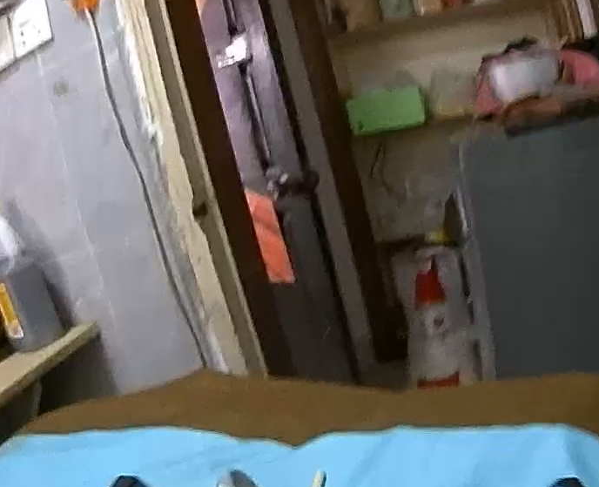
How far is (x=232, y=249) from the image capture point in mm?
824

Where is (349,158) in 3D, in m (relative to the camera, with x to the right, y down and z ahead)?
(0.174, -0.307, 1.895)

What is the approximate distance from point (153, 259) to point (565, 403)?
25.17 inches

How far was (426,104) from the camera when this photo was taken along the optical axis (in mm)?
1826

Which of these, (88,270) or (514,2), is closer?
(88,270)

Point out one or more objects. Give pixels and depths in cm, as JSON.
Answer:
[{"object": "counter", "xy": [16, 363], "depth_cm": 75.5}]

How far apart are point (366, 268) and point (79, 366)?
1288mm

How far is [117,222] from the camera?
2.595ft

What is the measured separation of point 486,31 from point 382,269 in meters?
0.987

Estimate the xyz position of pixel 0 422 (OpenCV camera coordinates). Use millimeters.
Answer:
(-483, 260, 722)

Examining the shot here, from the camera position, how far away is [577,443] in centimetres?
23.1

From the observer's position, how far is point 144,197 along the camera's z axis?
76.7 centimetres

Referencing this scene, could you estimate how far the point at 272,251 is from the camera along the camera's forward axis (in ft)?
4.960

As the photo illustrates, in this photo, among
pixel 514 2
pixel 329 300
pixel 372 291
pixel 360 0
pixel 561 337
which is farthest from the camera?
pixel 372 291

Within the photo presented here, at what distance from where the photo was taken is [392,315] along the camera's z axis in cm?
205.7

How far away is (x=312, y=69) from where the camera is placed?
1.816 metres

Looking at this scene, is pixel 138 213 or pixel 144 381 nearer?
pixel 138 213

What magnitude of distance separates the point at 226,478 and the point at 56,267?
2.267 feet
